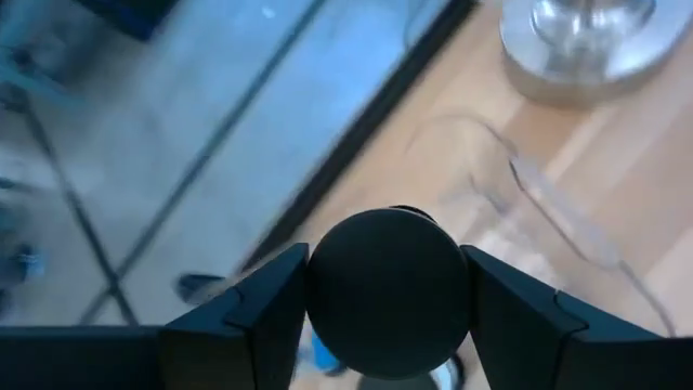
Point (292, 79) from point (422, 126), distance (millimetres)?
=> I'd say 1430 mm.
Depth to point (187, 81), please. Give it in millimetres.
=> I'd say 2014 mm.
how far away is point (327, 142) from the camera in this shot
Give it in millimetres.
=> Point (327, 142) sits about 1437 mm away.
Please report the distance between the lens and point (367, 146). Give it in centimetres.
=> I'd estimate 35.5 cm.
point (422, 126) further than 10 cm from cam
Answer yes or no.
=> yes
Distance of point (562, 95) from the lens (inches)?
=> 11.0 in from the camera.
